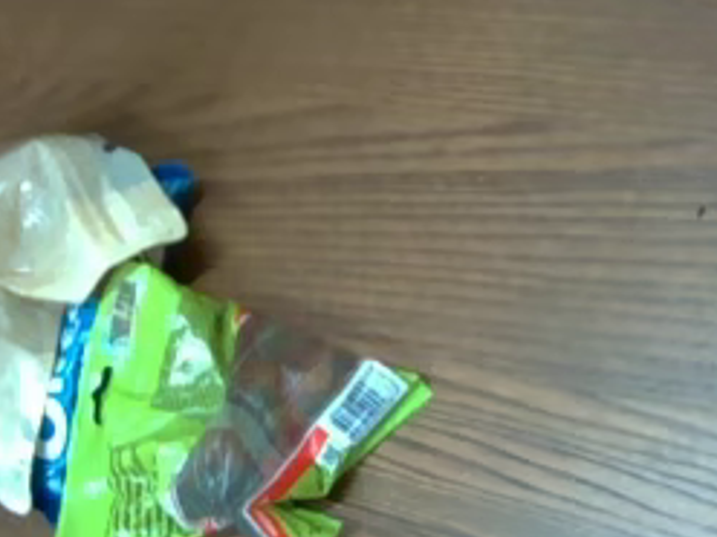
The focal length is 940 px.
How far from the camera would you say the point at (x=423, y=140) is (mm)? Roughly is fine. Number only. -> 468
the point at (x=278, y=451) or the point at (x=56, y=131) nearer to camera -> point at (x=278, y=451)
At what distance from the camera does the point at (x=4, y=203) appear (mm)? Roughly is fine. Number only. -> 472
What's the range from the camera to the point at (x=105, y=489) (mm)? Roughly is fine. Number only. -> 443
